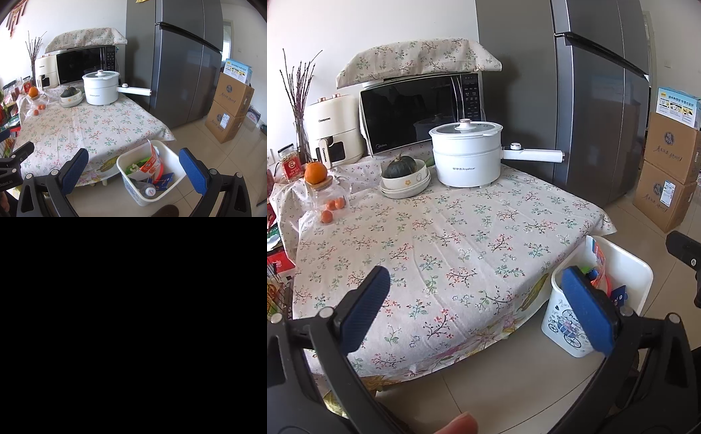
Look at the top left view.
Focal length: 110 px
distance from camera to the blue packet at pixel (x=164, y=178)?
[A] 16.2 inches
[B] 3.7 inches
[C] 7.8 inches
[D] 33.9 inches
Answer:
A
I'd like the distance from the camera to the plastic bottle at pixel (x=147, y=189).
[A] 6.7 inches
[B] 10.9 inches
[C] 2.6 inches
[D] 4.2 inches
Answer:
B
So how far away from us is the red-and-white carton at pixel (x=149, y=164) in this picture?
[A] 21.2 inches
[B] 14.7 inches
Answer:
B
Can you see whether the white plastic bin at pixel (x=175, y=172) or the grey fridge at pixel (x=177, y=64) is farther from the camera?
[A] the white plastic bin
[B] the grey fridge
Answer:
B
